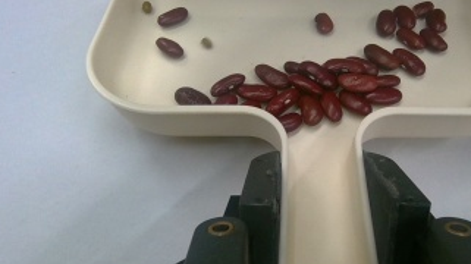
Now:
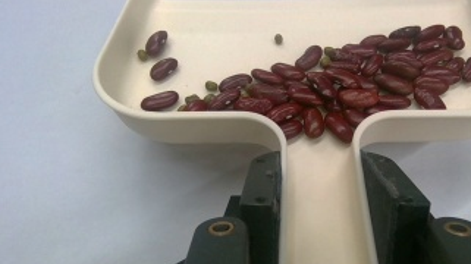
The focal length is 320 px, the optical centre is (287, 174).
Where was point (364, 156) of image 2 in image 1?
on the gripper
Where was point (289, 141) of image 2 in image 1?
moved
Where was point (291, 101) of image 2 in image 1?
moved
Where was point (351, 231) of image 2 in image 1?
moved
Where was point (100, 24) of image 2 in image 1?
out of view
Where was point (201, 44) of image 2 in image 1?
out of view
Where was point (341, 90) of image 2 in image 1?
moved
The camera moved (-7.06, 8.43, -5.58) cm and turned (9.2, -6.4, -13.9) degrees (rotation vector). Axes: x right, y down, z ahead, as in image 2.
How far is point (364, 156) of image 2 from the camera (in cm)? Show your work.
In image 1: it moves with the camera, so can't triangulate
Estimated depth ≈ 9.1 cm
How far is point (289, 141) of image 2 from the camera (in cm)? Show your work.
In image 1: it moved, so can't triangulate
Estimated depth ≈ 11.0 cm
